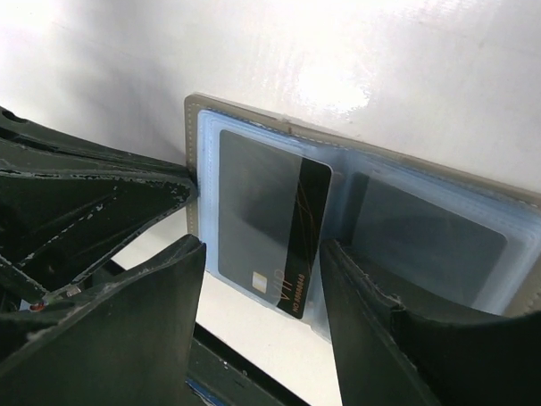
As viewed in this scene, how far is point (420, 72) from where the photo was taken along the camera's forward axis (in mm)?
109

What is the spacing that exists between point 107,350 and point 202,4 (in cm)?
13.0

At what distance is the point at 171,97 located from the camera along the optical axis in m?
0.168

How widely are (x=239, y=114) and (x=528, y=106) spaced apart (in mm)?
101

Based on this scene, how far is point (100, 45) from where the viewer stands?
17.8cm

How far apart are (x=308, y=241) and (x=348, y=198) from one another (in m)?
0.027

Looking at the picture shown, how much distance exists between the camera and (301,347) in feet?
0.654

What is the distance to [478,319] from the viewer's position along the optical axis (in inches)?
2.55

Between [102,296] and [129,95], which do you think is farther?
[129,95]

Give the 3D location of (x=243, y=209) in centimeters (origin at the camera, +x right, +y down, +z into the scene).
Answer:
(-1.3, 0.3, 16.2)

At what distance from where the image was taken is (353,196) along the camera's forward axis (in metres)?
0.133

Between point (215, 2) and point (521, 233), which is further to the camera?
point (215, 2)

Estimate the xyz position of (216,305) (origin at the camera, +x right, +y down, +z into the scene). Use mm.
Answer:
(-35, 66, 226)

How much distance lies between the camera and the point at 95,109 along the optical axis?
8.03 inches

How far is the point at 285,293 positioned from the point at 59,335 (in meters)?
0.134

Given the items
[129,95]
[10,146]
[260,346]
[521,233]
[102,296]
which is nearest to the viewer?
[102,296]

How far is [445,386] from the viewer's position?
0.055m

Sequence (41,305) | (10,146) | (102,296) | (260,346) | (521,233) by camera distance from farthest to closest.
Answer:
(260,346)
(41,305)
(10,146)
(521,233)
(102,296)

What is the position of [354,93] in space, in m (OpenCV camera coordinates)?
(0.030, -0.038, 0.122)

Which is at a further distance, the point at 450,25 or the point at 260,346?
the point at 260,346

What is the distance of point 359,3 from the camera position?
109 millimetres

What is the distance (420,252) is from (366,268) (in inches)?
1.36
